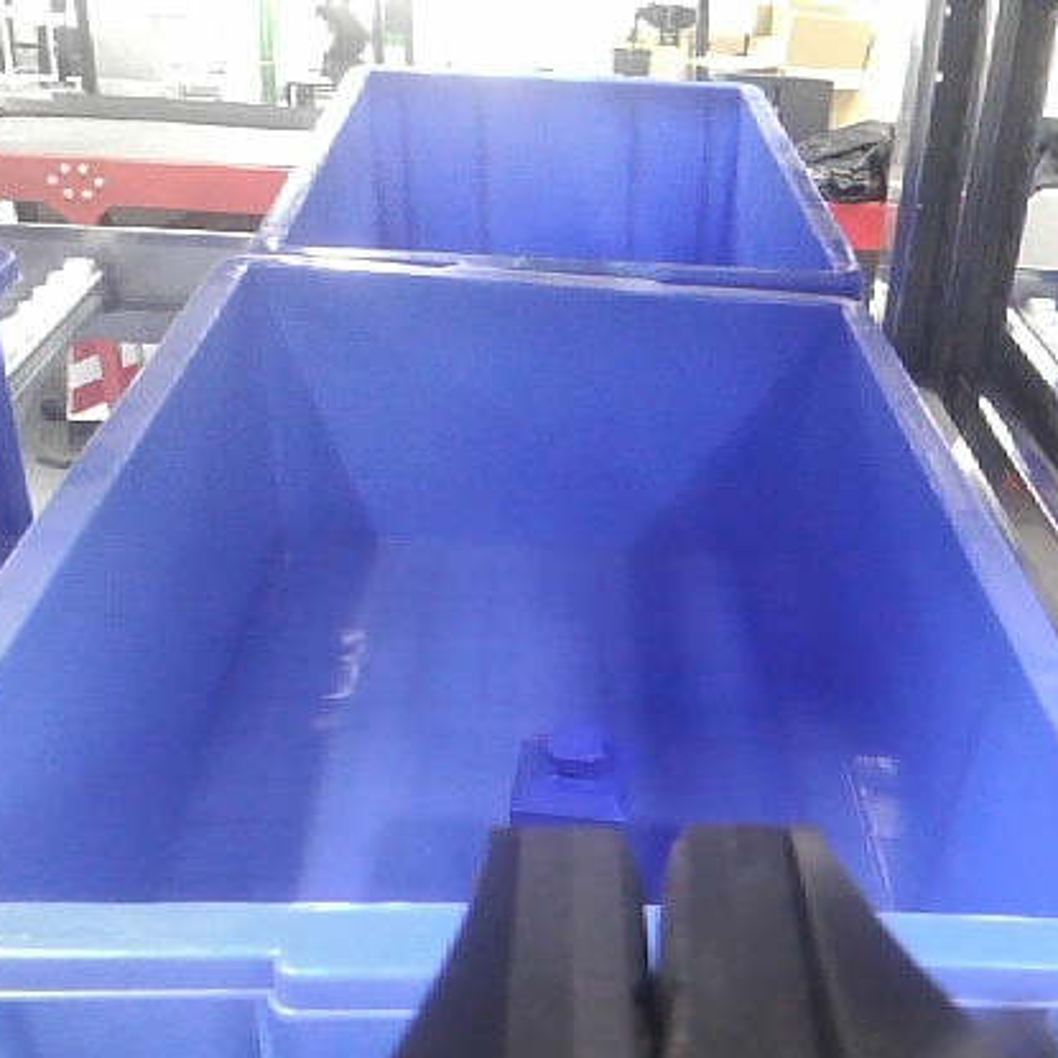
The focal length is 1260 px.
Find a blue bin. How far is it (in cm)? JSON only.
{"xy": [659, 179], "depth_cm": 111.3}
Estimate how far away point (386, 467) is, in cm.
73.2
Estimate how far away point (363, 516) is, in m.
0.74
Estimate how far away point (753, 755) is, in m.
0.62
